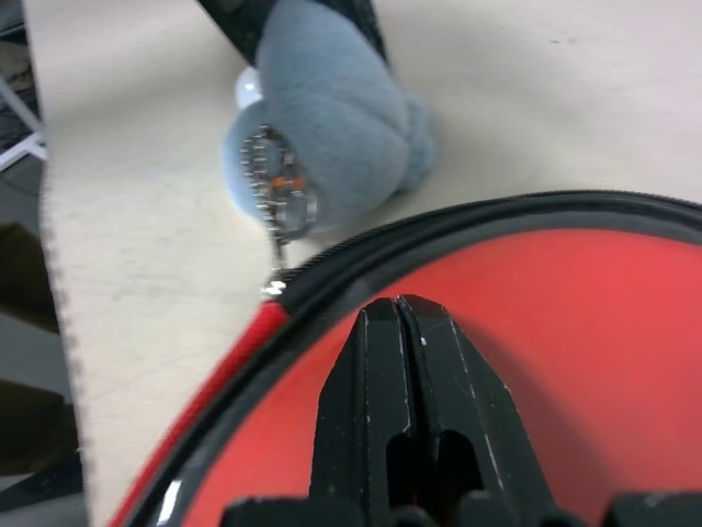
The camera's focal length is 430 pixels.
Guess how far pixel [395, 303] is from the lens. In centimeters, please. 9.2 cm.
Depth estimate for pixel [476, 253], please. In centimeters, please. 11.2 cm.
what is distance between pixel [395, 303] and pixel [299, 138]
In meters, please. 0.059 m.
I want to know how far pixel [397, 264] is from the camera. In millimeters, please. 111 mm.
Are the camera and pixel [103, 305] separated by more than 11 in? No.
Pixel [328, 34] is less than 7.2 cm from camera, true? No.
